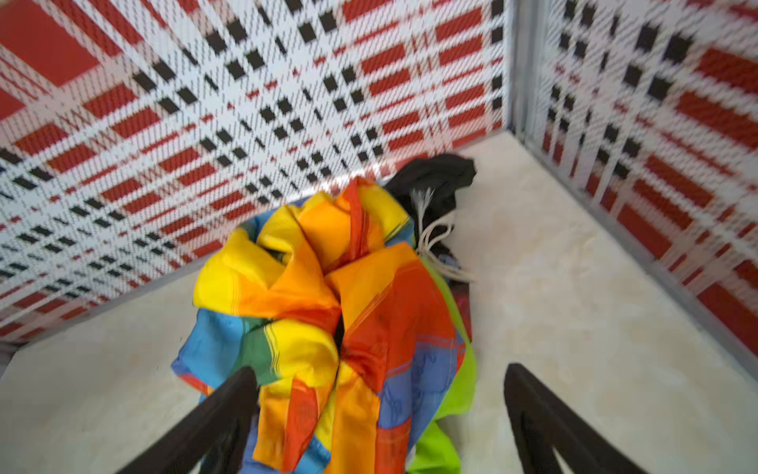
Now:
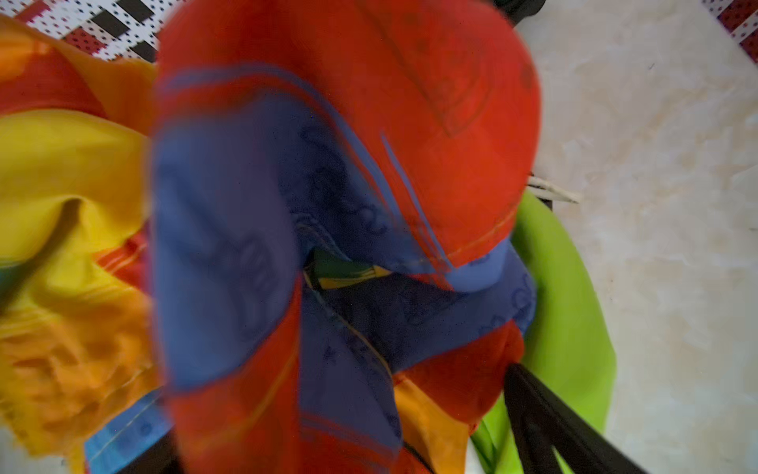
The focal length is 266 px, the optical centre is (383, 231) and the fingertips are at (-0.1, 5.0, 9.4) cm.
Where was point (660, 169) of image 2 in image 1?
[538, 269]
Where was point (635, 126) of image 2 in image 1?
[524, 246]
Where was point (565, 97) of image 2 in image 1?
[485, 229]
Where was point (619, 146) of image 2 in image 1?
[515, 256]
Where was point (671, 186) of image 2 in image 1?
[545, 278]
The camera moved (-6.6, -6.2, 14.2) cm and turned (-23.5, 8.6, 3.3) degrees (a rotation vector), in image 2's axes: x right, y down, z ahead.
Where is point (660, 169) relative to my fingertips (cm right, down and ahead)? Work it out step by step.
In image 1: (538, 269)
Lens distortion: small
Corrected for the turn = (538, 269) rotated by (23.5, -8.6, -3.3) degrees = (491, 151)
Shift in x = 491 - 660 = -169 px
Pixels from centre = 491 - 383 = 108 px
Depth = (focal length · move right - pixels from centre · move ahead) / shift = (266 · (-6.6) - 108 · 14.2) / (-169) = (-1755.6 - 1533.6) / (-169) = -3289.2 / (-169) = 19.5 cm
Right of the camera ≈ 20.4 cm
Down from the camera ≈ -4.3 cm
From the fingertips = (right, down, depth) - fingertips = (20.4, -4.3, 19.5) - (-0.1, 5.0, 9.4) = (20.5, -9.3, 10.1) cm
If I closed now, would that point be between the fingertips? no
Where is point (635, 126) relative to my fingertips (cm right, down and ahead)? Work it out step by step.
In image 1: (524, 246)
Lens distortion: small
Corrected for the turn = (524, 246) rotated by (23.5, -8.6, -3.3) degrees = (481, 128)
Shift in x = 481 - 635 = -154 px
Pixels from centre = 481 - 383 = 98 px
Depth = (focal length · move right - pixels from centre · move ahead) / shift = (266 · (-6.6) - 98 · 14.2) / (-154) = (-1755.6 - 1391.6) / (-154) = -3147.2 / (-154) = 20.4 cm
Right of the camera ≈ 19.4 cm
Down from the camera ≈ -7.6 cm
From the fingertips = (right, down, depth) - fingertips = (19.4, -7.6, 20.4) - (-0.1, 5.0, 9.4) = (19.5, -12.6, 11.0) cm
If I closed now, would that point be between the fingertips? no
